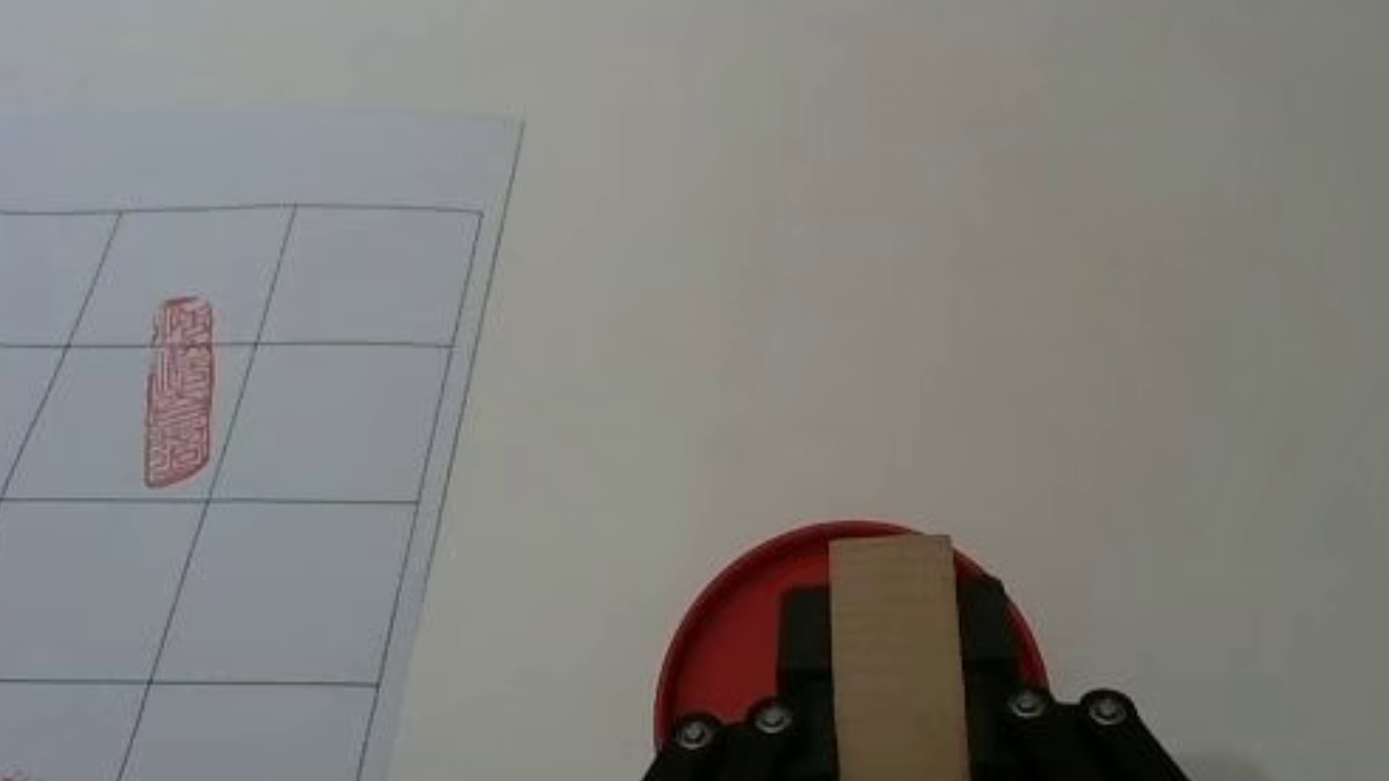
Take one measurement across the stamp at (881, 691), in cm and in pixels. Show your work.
Physical size ≈ 1.8 cm
Edges: (832, 693), (962, 688)
Apparent size = sqrt((962 - 832)^2 + (693 - 688)^2) = 130 px
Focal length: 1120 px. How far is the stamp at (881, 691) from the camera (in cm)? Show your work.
Depth = focal length * physical size / apparent size = 1120 * 1.8 / 130 = 15.5 cm
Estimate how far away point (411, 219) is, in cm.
24.2
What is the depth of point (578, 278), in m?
0.238
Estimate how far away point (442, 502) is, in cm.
21.5
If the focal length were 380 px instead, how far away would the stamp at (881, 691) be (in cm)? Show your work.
Depth = focal length * physical size / apparent size = 380 * 1.8 / 130 = 5.3 cm
